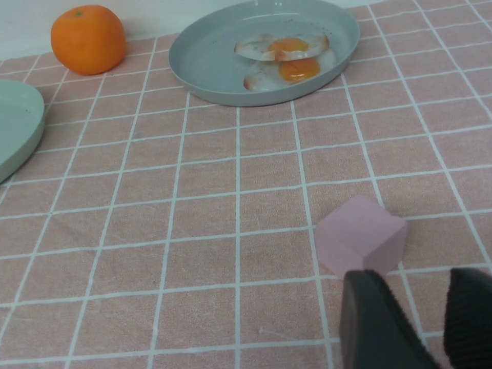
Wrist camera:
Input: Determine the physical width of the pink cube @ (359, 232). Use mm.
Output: 51 mm
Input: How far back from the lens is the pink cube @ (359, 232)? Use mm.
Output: 252 mm
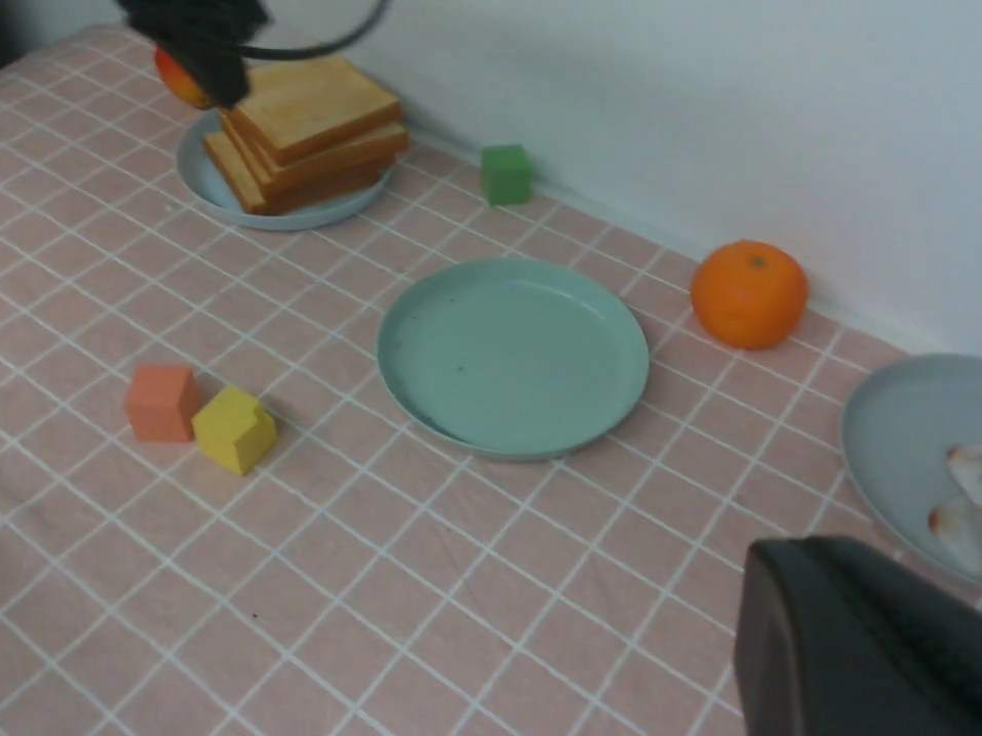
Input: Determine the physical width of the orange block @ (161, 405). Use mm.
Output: 47 mm
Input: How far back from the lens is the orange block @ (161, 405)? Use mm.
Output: 582 mm
